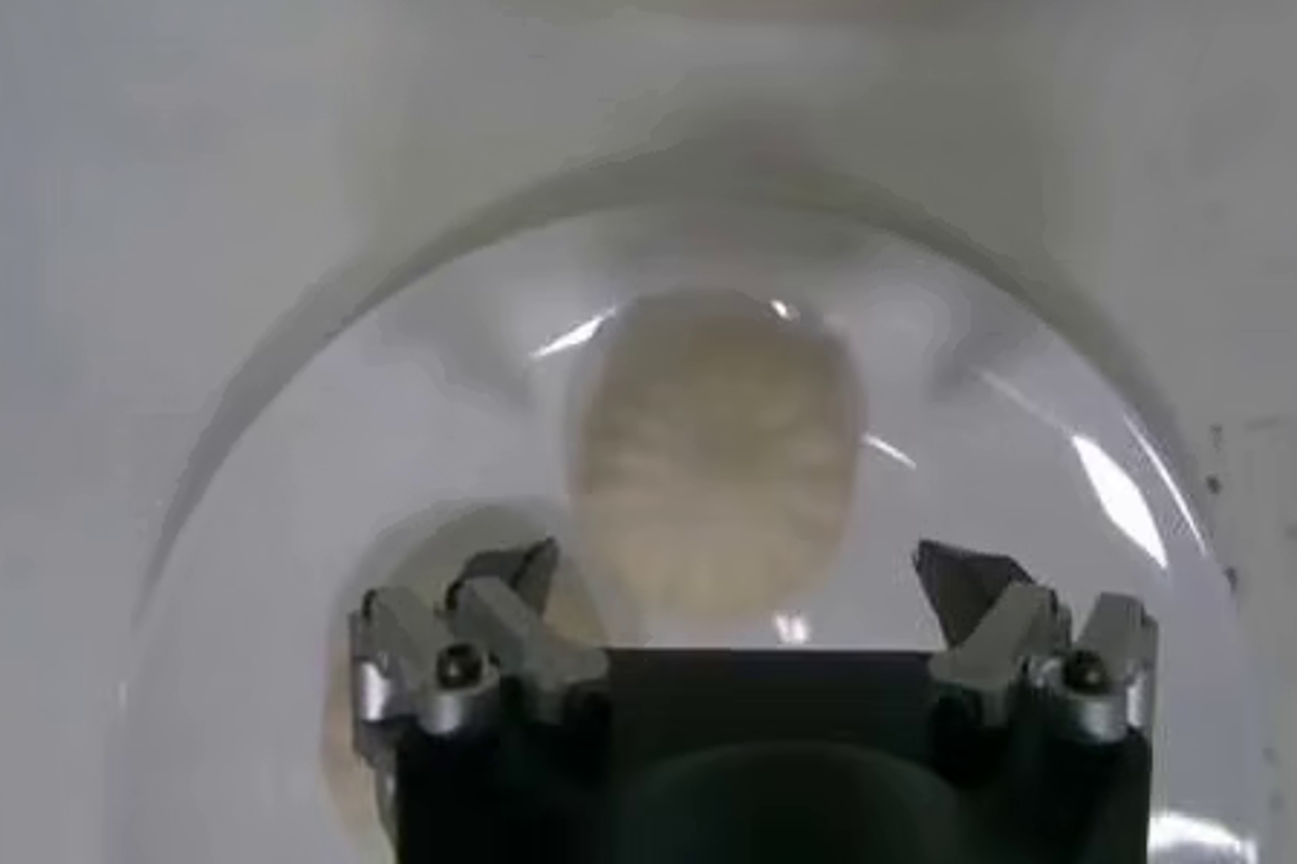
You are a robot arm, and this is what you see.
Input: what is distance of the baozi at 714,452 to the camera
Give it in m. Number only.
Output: 0.269
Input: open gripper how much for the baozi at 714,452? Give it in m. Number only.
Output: 0.081
